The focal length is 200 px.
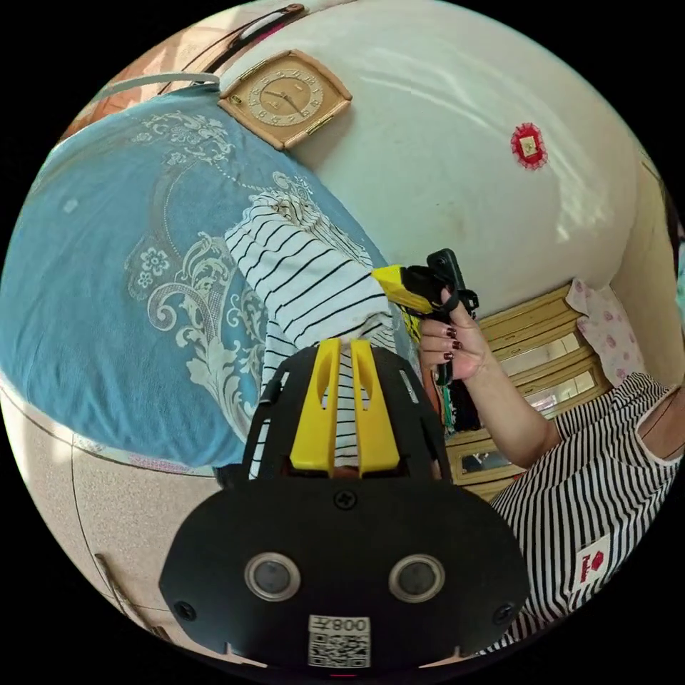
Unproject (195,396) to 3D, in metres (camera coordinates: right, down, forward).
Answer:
(-0.228, 0.073, 0.253)

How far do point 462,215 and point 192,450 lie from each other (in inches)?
80.89

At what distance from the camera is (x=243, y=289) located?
1.319 feet

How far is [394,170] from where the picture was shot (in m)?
1.022

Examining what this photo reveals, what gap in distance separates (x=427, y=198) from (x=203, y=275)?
5.261 ft

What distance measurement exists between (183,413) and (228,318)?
0.196m

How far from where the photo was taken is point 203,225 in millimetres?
343

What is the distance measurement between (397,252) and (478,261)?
92.1 centimetres

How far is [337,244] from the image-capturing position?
900 millimetres

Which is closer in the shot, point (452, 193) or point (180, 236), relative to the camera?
point (180, 236)

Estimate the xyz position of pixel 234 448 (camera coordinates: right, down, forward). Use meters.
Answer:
(-0.182, 0.165, 0.280)

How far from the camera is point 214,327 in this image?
1.059 ft

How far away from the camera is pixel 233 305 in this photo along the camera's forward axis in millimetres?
369

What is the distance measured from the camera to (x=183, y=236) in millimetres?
296

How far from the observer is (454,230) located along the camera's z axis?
1438mm

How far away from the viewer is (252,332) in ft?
1.276

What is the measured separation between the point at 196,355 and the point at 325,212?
0.998m

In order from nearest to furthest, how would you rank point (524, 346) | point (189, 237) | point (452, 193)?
point (189, 237) → point (452, 193) → point (524, 346)

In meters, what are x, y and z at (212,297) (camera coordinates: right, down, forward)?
(-0.255, -0.099, 0.334)

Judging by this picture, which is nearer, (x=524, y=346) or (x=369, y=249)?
(x=369, y=249)

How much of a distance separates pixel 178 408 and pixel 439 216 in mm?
1895

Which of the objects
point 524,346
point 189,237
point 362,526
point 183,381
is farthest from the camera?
point 524,346

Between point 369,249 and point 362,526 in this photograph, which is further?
point 369,249
